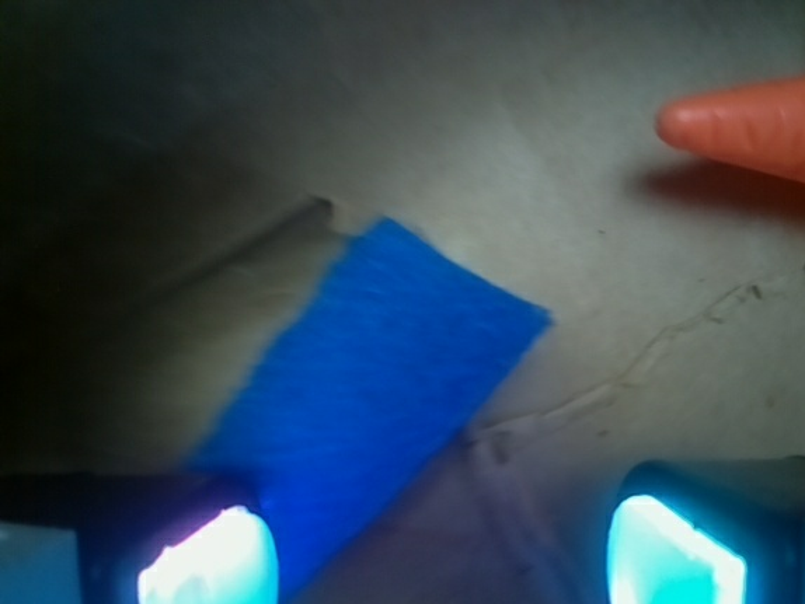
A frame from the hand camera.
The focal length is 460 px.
Input: Jaw opening for the blue sponge at (407, 339)?
a. 0.028m b. 0.070m c. 0.045m
Output: a
Input: How far back from the lens is the blue sponge at (407, 339)?
a. 0.068m b. 0.132m
Output: a
Input: Check the length of the blue sponge at (407, 339).
a. 0.032m b. 0.069m c. 0.047m d. 0.021m
Output: c
